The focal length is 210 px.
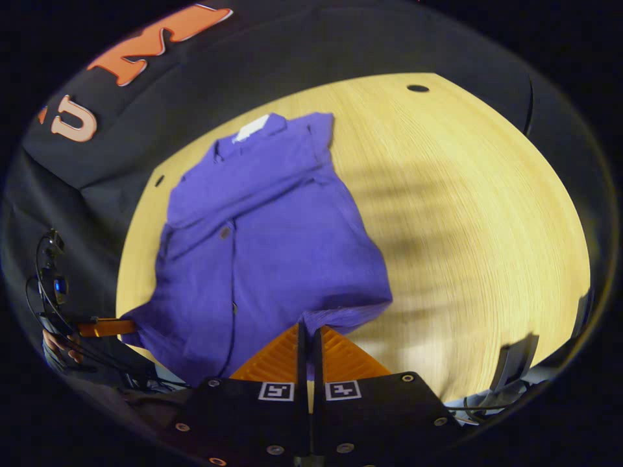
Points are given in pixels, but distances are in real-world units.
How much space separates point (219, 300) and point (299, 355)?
0.178 m

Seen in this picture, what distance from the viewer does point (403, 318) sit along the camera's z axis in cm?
17.1

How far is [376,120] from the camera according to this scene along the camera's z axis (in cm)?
30.8

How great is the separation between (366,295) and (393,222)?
0.095 metres

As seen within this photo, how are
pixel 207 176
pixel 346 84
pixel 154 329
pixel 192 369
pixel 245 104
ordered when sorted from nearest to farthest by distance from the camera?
pixel 192 369
pixel 154 329
pixel 207 176
pixel 346 84
pixel 245 104

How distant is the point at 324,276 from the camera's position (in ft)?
0.683

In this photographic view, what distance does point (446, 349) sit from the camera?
0.459ft

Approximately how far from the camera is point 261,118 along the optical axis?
413 millimetres

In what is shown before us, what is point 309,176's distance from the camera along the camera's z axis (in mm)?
273

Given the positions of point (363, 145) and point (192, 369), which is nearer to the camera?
point (192, 369)

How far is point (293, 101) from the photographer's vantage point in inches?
17.70

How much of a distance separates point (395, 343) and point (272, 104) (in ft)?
2.150

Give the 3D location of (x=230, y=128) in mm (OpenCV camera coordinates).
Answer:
(-230, -350, 502)

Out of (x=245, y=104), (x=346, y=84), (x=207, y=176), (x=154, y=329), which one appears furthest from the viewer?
(x=245, y=104)

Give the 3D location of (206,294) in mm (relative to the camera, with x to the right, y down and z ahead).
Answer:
(-142, 93, 245)

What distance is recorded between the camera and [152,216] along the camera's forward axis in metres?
0.450

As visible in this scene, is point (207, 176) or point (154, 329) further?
point (207, 176)

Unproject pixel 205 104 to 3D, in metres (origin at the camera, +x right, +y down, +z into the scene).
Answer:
(-0.294, -0.423, 0.426)

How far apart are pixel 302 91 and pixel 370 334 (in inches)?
25.20

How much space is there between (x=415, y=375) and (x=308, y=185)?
260 millimetres

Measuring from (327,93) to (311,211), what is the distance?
40.9 cm

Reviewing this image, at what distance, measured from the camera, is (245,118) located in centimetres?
49.7

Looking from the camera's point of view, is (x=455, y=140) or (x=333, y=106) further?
(x=333, y=106)
